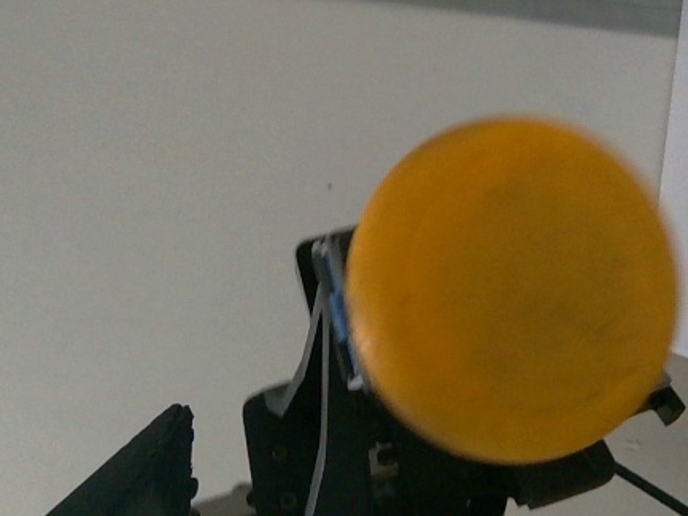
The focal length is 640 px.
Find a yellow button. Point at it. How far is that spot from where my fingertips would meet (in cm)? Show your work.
Where the fingertips would meet: at (424, 407), depth ≈ 10.0 cm
Yellow button: at (512, 280), depth ≈ 7.5 cm
Ahead = object depth - fingertip depth = 7.5 - 10.0 = -2.5 cm
Right of the fingertips ≈ 0.8 cm
Down from the fingertips ≈ -2.1 cm
Straight-line distance = √(ahead² + right² + down²) = √((-2.5)² + 0.8² + (-2.1)²) = 3.4 cm
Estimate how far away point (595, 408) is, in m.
0.080
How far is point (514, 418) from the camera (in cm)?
7.7
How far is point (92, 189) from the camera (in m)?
0.821
